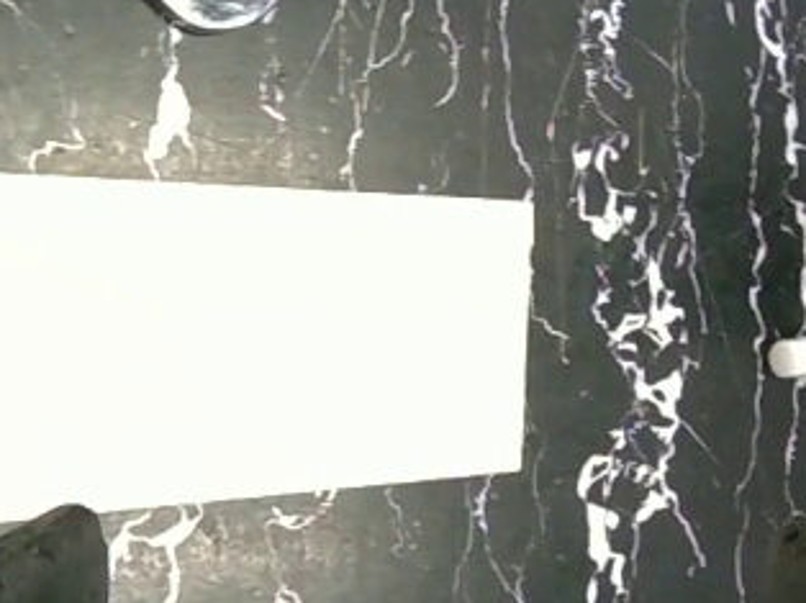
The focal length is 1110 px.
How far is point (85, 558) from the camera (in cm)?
14.1
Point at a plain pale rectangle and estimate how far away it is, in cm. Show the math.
Position in the image: (237, 347)
Edges: (233, 186), (233, 499)
Apparent span = 499 - 186 = 313 px
True span ~ 10.9 cm
Distance from the camera = focal length * true span / apparent span = 1110 * 10.9 / 313 = 38.7 cm
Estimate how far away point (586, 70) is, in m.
0.458
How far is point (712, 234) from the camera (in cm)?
50.5
